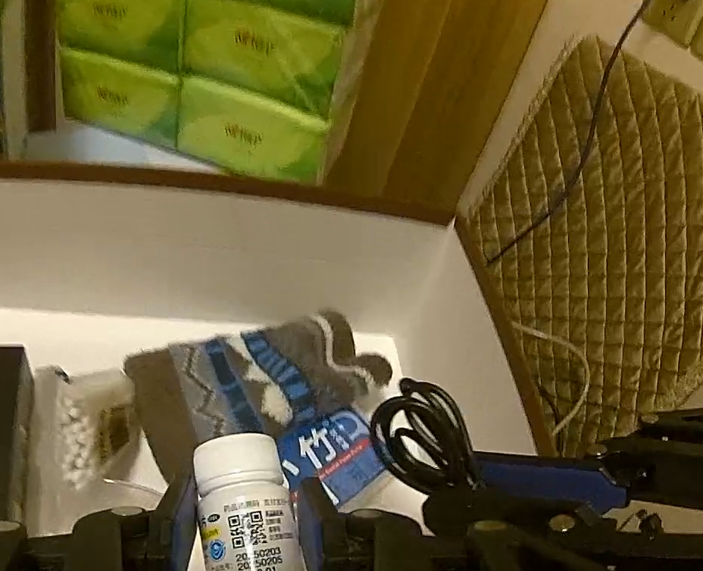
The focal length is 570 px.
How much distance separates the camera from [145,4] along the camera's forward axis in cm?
39.1

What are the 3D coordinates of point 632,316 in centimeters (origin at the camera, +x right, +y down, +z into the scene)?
(37.0, 2.9, 67.5)

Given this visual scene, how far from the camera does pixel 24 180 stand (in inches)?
10.18

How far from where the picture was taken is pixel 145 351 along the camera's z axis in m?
0.33

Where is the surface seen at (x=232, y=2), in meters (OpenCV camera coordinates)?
(-0.079, -0.213, 0.379)

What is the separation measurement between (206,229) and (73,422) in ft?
0.43

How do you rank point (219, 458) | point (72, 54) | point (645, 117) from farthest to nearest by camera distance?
point (645, 117)
point (72, 54)
point (219, 458)

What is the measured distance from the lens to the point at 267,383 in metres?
0.29

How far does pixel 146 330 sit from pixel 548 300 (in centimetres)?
60.0

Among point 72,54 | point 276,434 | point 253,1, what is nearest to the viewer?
point 276,434

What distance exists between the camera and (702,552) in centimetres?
10.2

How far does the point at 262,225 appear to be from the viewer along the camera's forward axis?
0.31 m

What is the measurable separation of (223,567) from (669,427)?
148mm

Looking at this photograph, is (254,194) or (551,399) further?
(551,399)

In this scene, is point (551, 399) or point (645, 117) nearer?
point (645, 117)

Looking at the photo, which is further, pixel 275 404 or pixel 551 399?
pixel 551 399

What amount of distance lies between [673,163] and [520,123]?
0.771 ft

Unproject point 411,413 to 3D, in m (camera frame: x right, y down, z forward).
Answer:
(0.020, 0.041, 0.179)

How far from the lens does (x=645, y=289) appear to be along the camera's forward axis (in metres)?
0.66

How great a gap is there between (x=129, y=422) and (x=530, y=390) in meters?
0.20

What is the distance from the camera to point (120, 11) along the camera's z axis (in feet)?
1.31

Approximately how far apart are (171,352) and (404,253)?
5.87 inches

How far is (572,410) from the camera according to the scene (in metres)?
0.69
